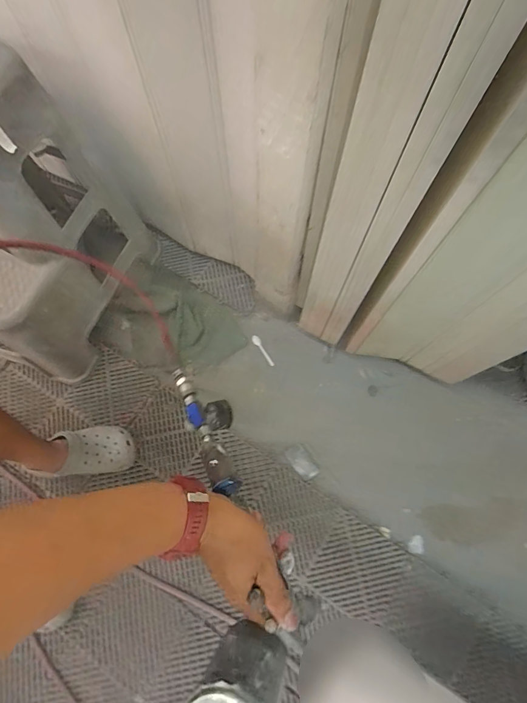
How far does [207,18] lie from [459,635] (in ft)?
4.197

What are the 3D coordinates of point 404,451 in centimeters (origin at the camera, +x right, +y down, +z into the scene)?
(38.2, 27.2, 99.7)

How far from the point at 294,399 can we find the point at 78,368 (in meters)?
0.593

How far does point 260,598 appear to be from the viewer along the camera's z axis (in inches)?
13.99

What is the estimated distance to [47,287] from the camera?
0.839 meters

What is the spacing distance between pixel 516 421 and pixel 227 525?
0.997 meters

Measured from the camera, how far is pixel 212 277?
112.8 centimetres

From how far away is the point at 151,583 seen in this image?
891 mm

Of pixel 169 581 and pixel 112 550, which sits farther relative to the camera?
pixel 169 581

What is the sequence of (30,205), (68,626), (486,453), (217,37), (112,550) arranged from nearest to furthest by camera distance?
(112,550) → (217,37) → (30,205) → (68,626) → (486,453)

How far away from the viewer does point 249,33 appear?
47.5cm

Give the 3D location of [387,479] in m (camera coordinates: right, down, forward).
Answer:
(0.326, 0.337, 0.971)

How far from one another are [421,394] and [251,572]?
2.688 feet

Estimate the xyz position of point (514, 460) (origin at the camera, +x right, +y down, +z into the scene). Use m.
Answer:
(0.683, 0.297, 1.002)

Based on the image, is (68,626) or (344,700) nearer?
(344,700)

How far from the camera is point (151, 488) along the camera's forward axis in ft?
1.169

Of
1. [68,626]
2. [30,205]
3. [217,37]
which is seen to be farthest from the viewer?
[68,626]

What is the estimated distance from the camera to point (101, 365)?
1068 millimetres

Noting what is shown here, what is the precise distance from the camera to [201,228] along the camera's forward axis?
98.1 cm

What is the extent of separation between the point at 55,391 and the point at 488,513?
4.036ft

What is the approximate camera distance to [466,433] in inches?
40.11

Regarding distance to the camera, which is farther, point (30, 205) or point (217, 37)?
point (30, 205)

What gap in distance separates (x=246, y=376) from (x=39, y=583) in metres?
0.850
